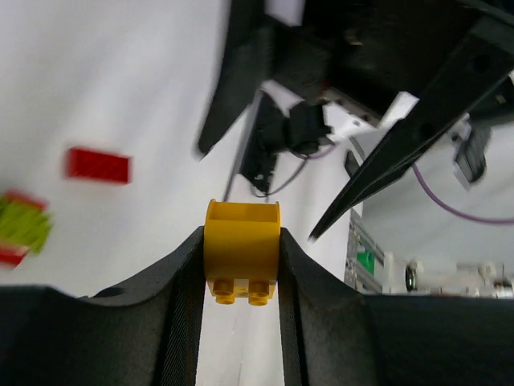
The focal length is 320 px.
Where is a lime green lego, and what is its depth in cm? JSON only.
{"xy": [26, 227], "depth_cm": 24.6}
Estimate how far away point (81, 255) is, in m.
0.332
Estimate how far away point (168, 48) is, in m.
0.454
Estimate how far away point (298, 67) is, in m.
0.195
